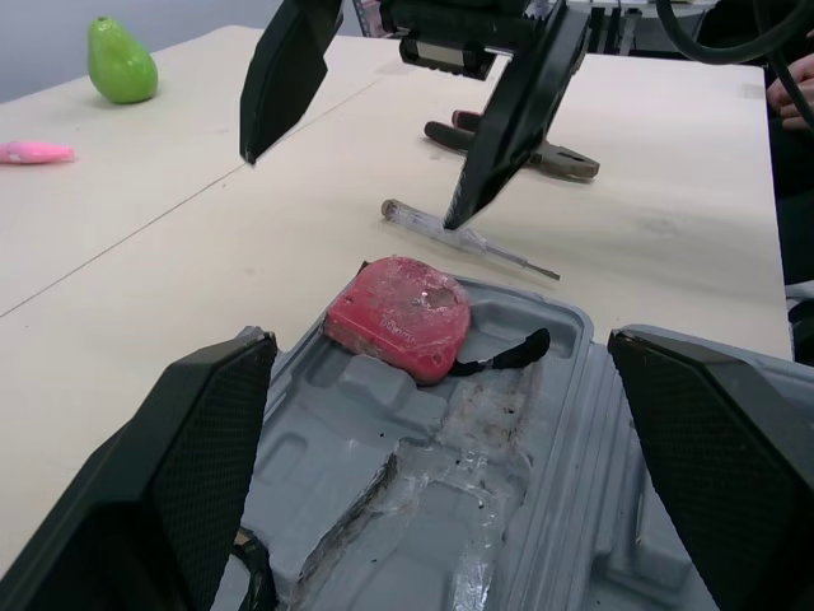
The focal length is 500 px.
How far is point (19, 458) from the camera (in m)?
0.202
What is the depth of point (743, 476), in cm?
6.4
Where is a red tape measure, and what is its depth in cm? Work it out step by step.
Pixel: (397, 315)
Edges: (348, 289), (462, 341)
Apparent span = √((462 - 348)² + (341 - 289)²) = 125 px
True span ≈ 6.1 cm
Distance from the camera = focal length × true span / apparent span = 500 × 6.1 / 125 = 24.4 cm
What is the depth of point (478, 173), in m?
0.150
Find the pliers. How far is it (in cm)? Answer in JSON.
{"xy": [575, 163], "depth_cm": 36.3}
